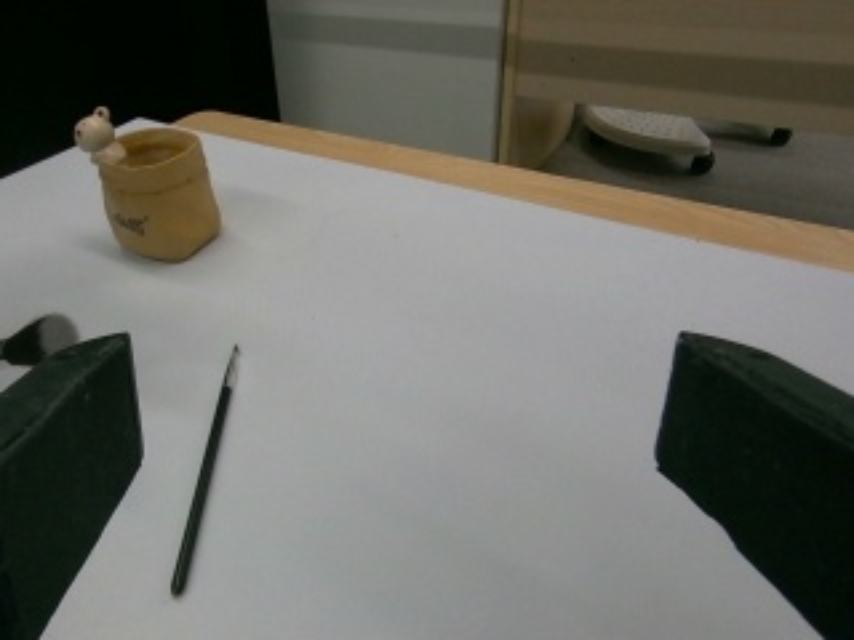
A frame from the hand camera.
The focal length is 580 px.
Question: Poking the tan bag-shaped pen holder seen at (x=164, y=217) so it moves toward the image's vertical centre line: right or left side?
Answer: left

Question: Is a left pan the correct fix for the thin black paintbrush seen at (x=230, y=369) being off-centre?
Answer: yes

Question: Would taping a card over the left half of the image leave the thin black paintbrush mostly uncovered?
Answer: no

